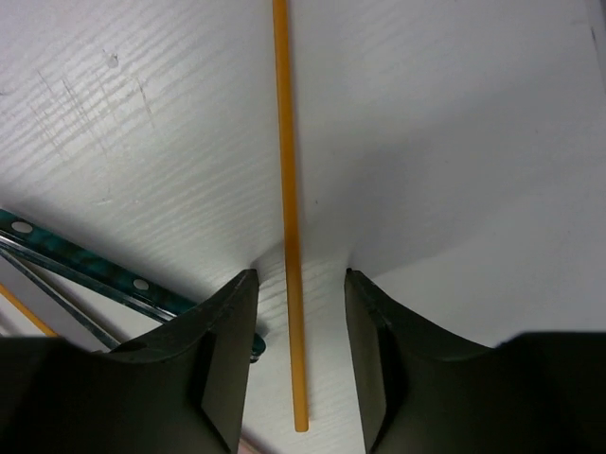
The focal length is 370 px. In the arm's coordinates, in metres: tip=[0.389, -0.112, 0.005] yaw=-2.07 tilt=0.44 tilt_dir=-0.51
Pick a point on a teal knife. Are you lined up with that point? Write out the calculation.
Teal knife: pixel (85, 270)
Where the gripper would land: (299, 277)
Error right in the picture ~ -0.078 m
Error up in the picture ~ 0.010 m
Picture right, in the arm's axes = (cos(yaw), sin(yaw)) = (cos(-2.07), sin(-2.07)) = (-0.479, -0.878)
Picture up, in the arm's axes = (-sin(yaw), cos(yaw)) = (0.878, -0.479)
Move = error right * picture right + error up * picture up = -0.078 * (-0.479, -0.878) + 0.010 * (0.878, -0.479) = (0.046, 0.064) m
Goal = tip + move = (0.389, -0.112) + (0.046, 0.064) = (0.435, -0.048) m
Length of the move = sqrt(0.046**2 + 0.064**2) = 0.079 m
Lined up (within 0.02 m)? 0.079 >= 0.02, so no
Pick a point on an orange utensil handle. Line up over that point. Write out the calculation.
Orange utensil handle: pixel (288, 218)
Where the gripper would land: (299, 277)
Error right in the picture ~ -0.004 m
Error up in the picture ~ 0.025 m
Picture right, in the arm's axes = (cos(yaw), sin(yaw)) = (cos(-2.07), sin(-2.07)) = (-0.479, -0.878)
Picture up, in the arm's axes = (-sin(yaw), cos(yaw)) = (0.878, -0.479)
Move = error right * picture right + error up * picture up = -0.004 * (-0.479, -0.878) + 0.025 * (0.878, -0.479) = (0.024, -0.008) m
Goal = tip + move = (0.389, -0.112) + (0.024, -0.008) = (0.413, -0.120) m
Length of the move = sqrt(0.024**2 + (-0.008)**2) = 0.025 m
Lined up before moving (within 0.02 m)? 0.025 >= 0.02, so no
